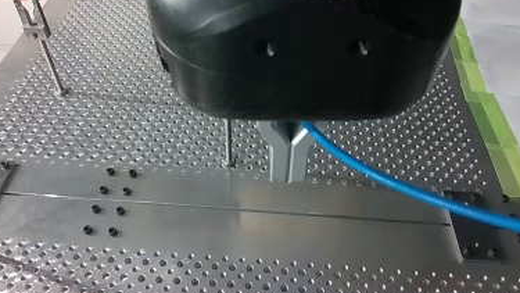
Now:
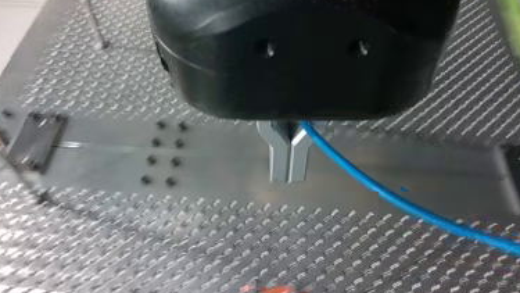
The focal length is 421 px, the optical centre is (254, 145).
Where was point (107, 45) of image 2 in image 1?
[67, 91]
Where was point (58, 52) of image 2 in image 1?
[18, 98]
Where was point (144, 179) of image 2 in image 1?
[88, 229]
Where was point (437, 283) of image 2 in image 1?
out of view
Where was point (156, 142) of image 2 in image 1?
[104, 190]
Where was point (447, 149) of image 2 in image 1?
[395, 195]
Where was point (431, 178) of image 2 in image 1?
[379, 225]
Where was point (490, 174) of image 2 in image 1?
[437, 221]
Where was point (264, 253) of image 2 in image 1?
out of view
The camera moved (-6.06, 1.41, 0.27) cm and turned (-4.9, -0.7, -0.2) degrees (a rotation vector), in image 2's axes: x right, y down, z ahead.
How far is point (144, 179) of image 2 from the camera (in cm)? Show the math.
In image 1: (88, 229)
Lens distortion: small
With the camera's turn undone = (88, 229) rotated by (4.9, 0.7, 0.2) degrees = (96, 191)
Shift in x = 96 − 144 = -48 px
Pixels from centre = 96 − 254 = -158 px
Depth = (focal length × move right − pixels from centre × move ahead) / shift = (421 × (-6.06) − (-158) × 0.27) / (-48) = (-2551.26 − (-42.66)) / (-48) = -2508.6 / (-48) = 52.3 cm
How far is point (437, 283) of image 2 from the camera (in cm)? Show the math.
In image 1: out of view, so can't triangulate
Estimated depth ≈ 44.8 cm
